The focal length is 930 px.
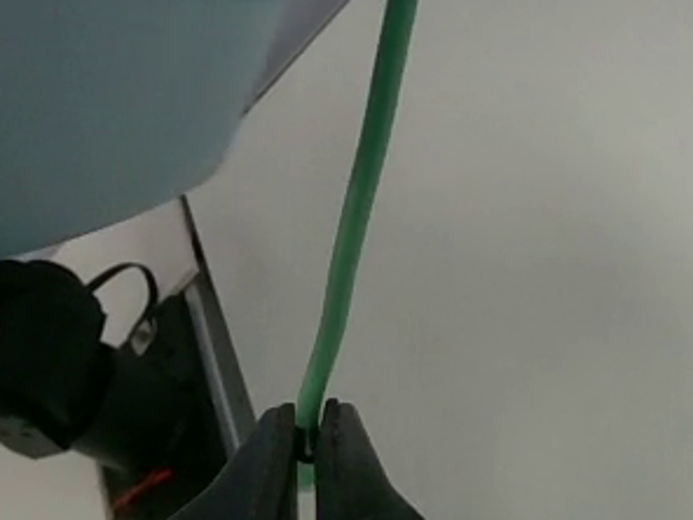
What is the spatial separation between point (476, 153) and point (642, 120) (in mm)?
93

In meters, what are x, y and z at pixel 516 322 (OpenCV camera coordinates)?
(0.074, 0.027, 0.401)

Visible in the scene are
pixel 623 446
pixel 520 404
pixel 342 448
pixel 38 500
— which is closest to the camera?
pixel 342 448

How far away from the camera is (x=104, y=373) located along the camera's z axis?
48.5cm

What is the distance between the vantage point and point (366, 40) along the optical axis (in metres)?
0.60

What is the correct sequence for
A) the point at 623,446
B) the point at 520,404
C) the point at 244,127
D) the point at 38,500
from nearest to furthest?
1. the point at 623,446
2. the point at 520,404
3. the point at 38,500
4. the point at 244,127

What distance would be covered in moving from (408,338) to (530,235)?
76 mm

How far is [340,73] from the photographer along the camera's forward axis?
605mm

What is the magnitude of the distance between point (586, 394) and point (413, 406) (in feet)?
0.29

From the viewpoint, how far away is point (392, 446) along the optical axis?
16.43 inches

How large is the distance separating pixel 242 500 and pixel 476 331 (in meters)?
0.32

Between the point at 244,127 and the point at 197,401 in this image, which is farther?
the point at 244,127

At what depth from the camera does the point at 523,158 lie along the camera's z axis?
44.8cm

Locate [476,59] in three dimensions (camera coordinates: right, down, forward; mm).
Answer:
(71, -109, 512)

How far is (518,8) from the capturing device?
507mm

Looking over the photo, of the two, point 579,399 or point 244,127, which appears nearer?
point 579,399

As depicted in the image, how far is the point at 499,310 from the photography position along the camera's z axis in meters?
0.41

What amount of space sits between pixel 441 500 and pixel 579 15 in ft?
0.82

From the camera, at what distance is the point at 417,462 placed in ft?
1.31

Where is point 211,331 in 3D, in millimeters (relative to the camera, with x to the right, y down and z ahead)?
(-80, 43, 553)

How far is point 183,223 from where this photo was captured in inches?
25.67

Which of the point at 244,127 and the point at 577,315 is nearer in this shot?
the point at 577,315

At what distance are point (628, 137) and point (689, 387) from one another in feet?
0.41
